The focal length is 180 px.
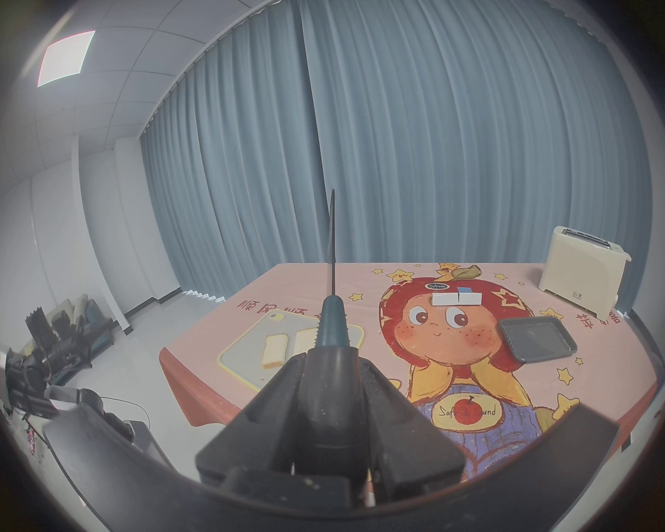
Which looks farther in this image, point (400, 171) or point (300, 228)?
point (300, 228)

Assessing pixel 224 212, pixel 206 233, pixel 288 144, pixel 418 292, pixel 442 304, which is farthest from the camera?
pixel 206 233

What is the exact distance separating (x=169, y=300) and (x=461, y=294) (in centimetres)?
386.0

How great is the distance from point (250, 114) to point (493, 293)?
170.8cm

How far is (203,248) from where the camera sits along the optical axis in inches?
73.76

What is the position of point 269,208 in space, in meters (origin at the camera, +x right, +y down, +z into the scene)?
(-0.489, -0.450, 1.326)

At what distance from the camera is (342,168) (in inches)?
40.05

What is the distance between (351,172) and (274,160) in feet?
1.88

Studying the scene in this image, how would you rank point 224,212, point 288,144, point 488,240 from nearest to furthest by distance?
point 488,240, point 288,144, point 224,212

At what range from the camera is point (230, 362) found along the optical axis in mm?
301

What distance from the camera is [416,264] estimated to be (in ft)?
1.91

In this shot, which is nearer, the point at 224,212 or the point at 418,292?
the point at 418,292

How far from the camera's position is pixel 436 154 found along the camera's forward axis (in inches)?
30.94

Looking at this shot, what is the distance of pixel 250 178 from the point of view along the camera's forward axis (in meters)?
1.28

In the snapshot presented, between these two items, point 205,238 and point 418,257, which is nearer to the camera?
point 418,257

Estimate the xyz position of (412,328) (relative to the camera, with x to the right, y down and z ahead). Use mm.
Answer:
(158, 122, 327)

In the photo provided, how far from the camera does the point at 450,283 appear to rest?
17.25 inches

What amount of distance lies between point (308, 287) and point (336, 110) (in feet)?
3.46

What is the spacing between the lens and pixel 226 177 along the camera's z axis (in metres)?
1.35

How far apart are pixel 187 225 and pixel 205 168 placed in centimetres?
85.2

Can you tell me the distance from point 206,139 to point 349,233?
162.5 cm

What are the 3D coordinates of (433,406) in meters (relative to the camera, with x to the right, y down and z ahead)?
(0.134, 0.187, 0.182)

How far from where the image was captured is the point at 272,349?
1.022ft
